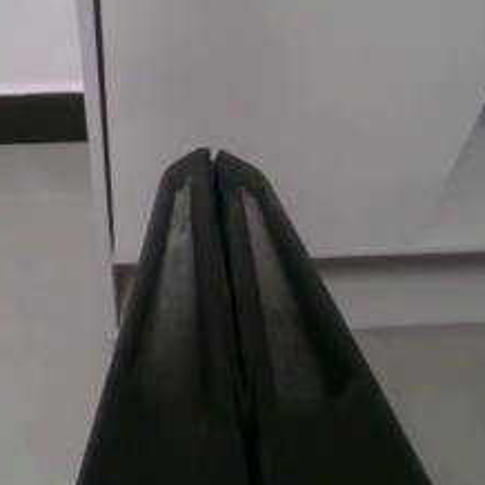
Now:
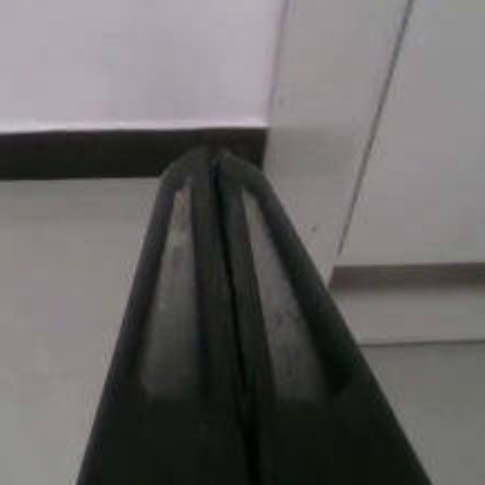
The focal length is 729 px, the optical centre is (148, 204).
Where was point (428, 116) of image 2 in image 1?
[154, 109]
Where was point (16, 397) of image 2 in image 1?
out of view
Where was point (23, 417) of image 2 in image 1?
out of view
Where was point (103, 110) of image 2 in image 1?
out of view
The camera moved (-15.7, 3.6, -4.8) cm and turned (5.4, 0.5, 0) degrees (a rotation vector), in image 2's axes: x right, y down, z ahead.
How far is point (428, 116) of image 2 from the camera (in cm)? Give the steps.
In image 1: (154, 109)
Lens distortion: small
With the camera's turn undone = (154, 109) rotated by (-5.4, -0.5, 0) degrees = (148, 178)
Disparity in x = 148 − 428 = -280 px
Pixels from centre = 148 − 148 = 0 px
Depth = (focal length × move right − pixels from centre × move ahead) / disparity = (729 × (-15.7) − 0 × (-4.8)) / (-280) = (-11445.3 − 0) / (-280) = -11445.3 / (-280) = 40.9 cm
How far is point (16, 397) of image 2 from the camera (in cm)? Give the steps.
In image 1: out of view, so can't triangulate
Depth ≈ 54.5 cm
